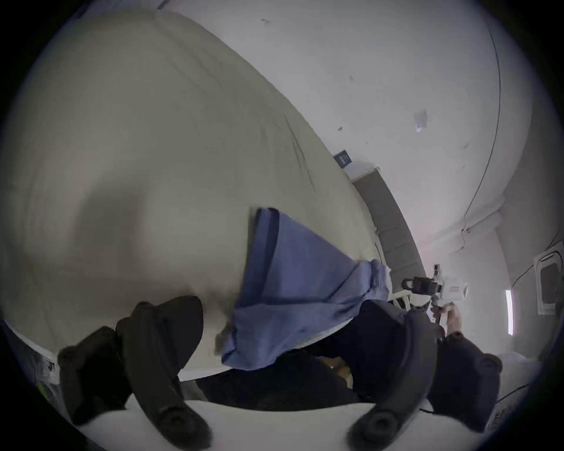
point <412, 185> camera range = 1.717 m.
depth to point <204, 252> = 0.112 m.
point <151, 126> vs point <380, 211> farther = Point <380, 211>.
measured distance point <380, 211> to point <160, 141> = 1.487 m.
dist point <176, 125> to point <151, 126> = 0.029 m.
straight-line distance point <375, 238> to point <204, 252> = 1.229 m.
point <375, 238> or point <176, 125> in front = Point <176, 125>.
